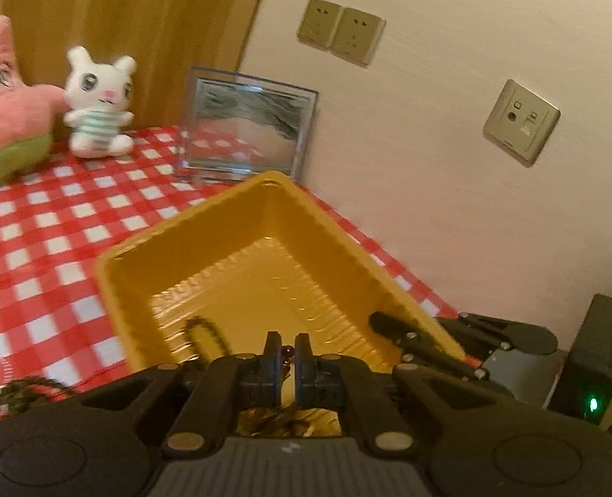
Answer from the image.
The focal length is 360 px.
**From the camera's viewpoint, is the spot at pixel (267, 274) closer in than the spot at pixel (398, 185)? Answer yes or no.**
yes

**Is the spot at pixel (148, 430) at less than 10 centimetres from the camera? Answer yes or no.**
yes

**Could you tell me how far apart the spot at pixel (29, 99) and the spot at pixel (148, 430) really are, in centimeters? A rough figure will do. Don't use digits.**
fifty-two centimetres

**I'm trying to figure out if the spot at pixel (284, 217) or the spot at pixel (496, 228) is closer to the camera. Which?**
the spot at pixel (284, 217)

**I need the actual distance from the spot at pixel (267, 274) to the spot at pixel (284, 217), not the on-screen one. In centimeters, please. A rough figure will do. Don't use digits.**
six centimetres

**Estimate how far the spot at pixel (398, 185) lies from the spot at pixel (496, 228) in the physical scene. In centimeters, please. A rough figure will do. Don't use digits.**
seventeen centimetres

